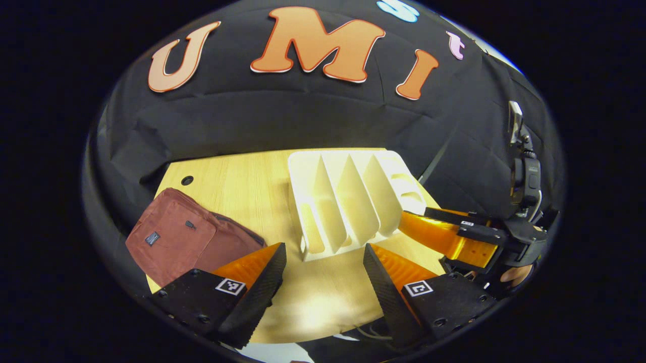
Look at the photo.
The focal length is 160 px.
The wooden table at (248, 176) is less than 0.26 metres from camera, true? No.
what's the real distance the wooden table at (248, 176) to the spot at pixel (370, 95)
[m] About 0.532 metres.
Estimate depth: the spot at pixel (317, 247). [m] About 0.368 metres.
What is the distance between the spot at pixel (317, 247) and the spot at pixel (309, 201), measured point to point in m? About 0.162 metres.
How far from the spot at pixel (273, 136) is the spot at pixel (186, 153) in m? About 0.369 metres.
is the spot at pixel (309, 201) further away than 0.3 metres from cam Yes.
